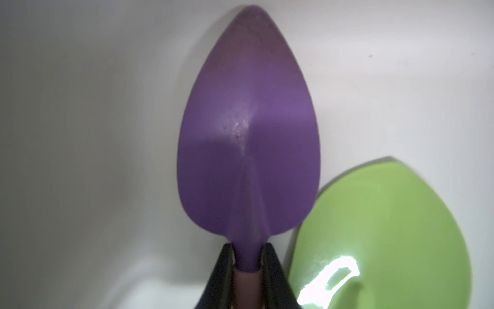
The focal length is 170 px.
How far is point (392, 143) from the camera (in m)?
0.087
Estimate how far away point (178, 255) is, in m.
0.104
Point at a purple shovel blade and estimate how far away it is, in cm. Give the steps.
Pixel: (247, 161)
Opposite edges: (180, 135), (318, 142)
Span in the image = sqrt((318 - 180)^2 + (142 - 135)^2) = 138 px
Real span ≈ 6.8 cm
Distance from the camera = focal length * real span / span in the image = 170 * 6.8 / 138 = 8.4 cm
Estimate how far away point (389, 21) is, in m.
0.083
